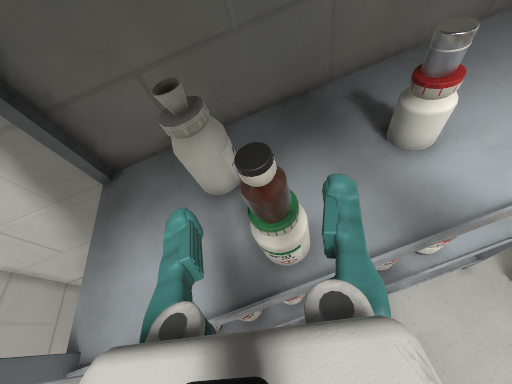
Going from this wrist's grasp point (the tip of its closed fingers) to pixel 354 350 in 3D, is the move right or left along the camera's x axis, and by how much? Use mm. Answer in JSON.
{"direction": "right", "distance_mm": 16}

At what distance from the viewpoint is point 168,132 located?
294 millimetres

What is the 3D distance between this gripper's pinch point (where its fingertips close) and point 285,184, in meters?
0.06

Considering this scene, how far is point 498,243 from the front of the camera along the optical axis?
23.25 inches

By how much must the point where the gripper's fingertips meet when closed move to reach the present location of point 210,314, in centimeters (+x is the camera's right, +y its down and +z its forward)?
(-6.4, 16.2, 16.8)

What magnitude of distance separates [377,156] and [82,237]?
0.91m

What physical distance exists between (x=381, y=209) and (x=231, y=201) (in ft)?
0.80

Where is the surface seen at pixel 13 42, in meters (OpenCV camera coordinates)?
(-0.381, -0.235, 0.328)

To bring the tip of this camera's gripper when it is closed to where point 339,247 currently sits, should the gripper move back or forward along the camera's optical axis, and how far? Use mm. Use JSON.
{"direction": "back", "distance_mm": 46}

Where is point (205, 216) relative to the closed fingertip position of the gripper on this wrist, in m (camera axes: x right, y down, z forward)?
(-0.094, 0.037, 0.262)

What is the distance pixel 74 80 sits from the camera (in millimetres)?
386

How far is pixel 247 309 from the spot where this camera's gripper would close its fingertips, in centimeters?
20.5

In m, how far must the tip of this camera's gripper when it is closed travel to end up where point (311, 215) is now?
0.23

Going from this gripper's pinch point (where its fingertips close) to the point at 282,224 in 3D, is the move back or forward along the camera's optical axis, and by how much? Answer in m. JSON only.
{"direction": "forward", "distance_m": 0.089}

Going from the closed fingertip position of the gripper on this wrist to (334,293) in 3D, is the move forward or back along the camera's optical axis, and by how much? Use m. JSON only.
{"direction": "back", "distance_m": 0.062}

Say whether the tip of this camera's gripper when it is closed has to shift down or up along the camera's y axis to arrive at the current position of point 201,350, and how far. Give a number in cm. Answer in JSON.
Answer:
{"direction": "down", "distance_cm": 2.5}

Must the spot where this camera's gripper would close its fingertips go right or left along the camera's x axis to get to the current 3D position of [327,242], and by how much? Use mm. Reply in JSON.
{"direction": "right", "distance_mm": 28}

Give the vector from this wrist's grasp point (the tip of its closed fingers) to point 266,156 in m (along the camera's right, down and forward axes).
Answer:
(0.007, -0.035, 0.034)

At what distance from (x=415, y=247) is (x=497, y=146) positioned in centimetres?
22.0

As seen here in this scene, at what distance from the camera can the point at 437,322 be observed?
1.00 meters
